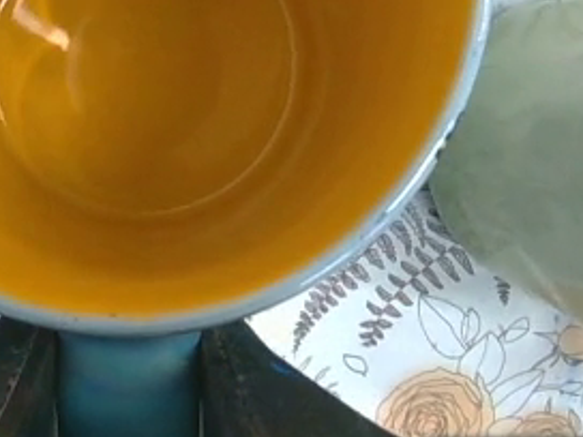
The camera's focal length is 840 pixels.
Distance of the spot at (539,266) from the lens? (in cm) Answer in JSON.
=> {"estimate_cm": 20.4}
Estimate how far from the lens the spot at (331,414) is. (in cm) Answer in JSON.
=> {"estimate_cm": 8.9}
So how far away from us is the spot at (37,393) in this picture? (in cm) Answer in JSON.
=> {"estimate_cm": 9.4}
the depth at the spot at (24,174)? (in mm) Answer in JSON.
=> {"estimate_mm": 149}
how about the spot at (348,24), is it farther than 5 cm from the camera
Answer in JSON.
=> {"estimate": true}
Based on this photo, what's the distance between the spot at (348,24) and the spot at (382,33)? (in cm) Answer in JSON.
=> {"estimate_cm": 1.3}
